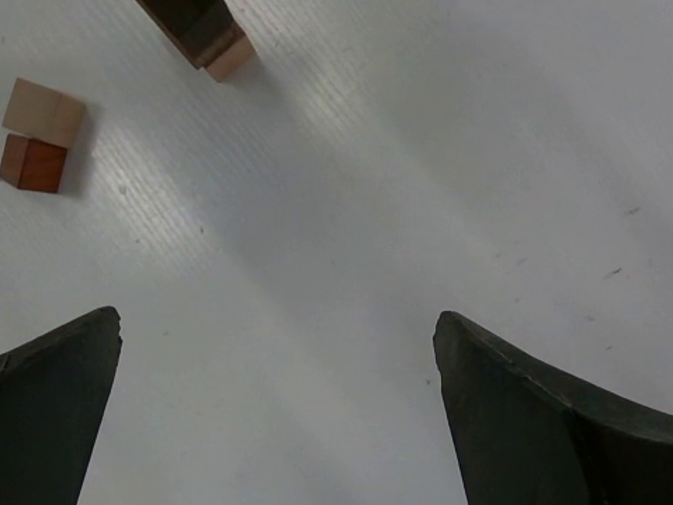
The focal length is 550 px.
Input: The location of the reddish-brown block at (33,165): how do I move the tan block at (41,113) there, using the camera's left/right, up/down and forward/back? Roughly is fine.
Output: 4 mm to the left, 30 mm down and 1 mm back.
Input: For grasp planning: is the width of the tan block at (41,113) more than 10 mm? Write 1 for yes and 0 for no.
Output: 1
